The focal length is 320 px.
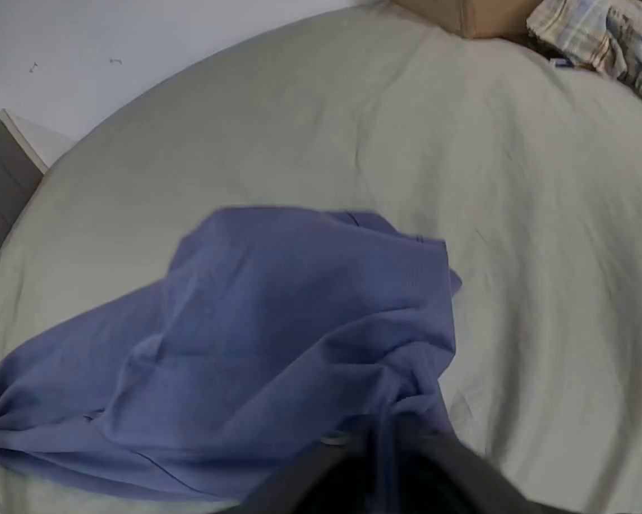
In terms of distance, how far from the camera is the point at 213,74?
65.6 centimetres

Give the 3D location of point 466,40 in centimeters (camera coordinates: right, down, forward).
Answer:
(21.2, -35.4, 39.7)

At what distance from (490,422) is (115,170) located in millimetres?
622

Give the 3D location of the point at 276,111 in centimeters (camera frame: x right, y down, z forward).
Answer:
(-6.1, -18.1, 37.7)

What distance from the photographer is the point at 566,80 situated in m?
0.26

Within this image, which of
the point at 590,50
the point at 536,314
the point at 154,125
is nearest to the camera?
the point at 536,314

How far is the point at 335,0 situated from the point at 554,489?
1165 mm

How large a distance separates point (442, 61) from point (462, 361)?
0.39 m

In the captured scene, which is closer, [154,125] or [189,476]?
[189,476]

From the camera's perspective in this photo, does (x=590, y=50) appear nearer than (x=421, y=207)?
No

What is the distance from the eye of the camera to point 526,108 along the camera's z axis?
9.78 inches

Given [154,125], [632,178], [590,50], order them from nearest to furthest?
[632,178]
[590,50]
[154,125]

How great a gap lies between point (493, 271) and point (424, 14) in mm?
671

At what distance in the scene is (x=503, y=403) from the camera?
12.6 cm

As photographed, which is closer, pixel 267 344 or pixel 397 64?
pixel 267 344

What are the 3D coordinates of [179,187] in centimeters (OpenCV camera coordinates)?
(-16.4, -8.0, 34.3)

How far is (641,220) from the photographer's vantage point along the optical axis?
144mm

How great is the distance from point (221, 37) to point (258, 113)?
2.462 feet

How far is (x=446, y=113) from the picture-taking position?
27.3 cm

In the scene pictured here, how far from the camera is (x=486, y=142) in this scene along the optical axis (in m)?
0.23

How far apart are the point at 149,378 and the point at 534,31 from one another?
587mm

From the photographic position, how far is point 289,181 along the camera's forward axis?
0.28 metres

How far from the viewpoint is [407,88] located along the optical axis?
1.058 ft
